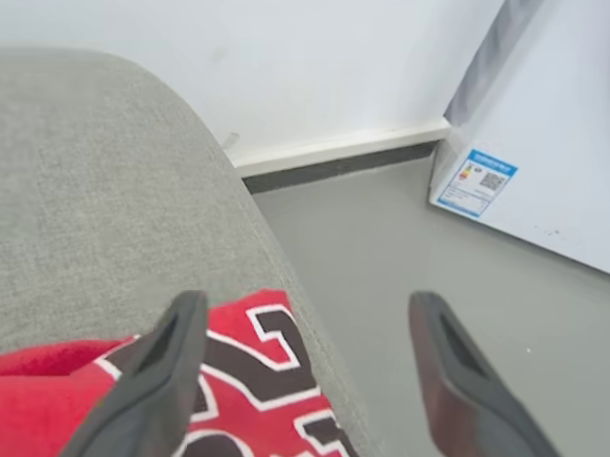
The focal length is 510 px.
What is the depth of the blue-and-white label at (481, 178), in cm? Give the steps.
Real size ≈ 10.0 cm
Endpoints: (457, 211), (496, 158)
Size in pixels = √((496 − 457)² + (211 − 158)²) = 66 px
Depth = focal length × real size / size in pixels = 510 × 10.0 / 66 = 77.3 cm
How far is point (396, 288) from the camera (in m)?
0.71
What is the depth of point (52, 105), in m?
0.26
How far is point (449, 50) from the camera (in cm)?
67.2
